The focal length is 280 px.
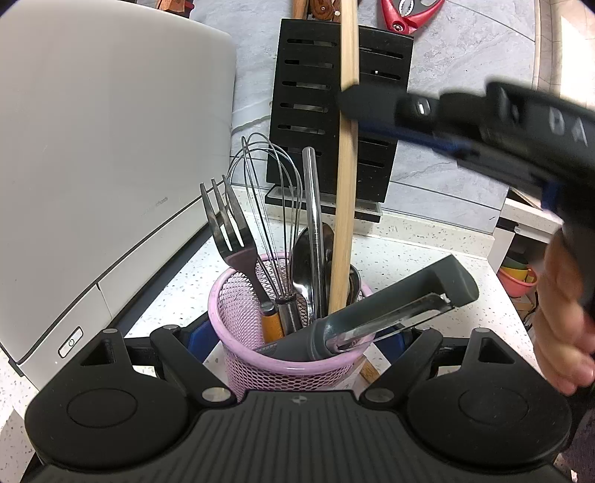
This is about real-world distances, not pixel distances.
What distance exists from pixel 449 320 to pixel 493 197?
23.4cm

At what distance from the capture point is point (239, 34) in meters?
0.31

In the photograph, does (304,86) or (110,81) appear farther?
(304,86)

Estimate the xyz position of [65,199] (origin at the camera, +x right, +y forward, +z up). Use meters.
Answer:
(-0.150, 0.129, 0.032)

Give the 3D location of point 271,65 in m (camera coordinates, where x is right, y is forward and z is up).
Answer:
(-0.040, 0.328, 0.257)

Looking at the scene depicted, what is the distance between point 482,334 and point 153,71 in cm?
27.8

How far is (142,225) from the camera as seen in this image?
8.87 inches

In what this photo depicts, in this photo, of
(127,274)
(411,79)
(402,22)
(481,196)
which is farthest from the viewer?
(481,196)

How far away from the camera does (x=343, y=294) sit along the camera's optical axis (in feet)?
0.46

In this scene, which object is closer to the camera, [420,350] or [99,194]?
[420,350]

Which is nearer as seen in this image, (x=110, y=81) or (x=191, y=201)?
(x=110, y=81)

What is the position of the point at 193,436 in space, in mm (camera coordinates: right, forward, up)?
(-21, 43, -37)

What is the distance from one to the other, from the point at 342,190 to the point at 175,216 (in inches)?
8.57

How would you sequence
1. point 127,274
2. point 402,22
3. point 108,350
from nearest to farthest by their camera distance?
1. point 108,350
2. point 127,274
3. point 402,22

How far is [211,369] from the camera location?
0.20 m

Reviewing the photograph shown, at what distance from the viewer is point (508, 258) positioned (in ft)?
3.24

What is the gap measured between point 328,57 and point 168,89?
186mm

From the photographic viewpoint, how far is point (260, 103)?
35.9 cm

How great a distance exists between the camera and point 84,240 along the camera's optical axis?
155mm

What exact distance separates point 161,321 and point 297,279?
0.16 metres

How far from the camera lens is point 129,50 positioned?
0.451 ft

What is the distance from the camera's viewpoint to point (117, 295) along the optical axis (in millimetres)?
202

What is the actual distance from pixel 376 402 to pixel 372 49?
344 millimetres
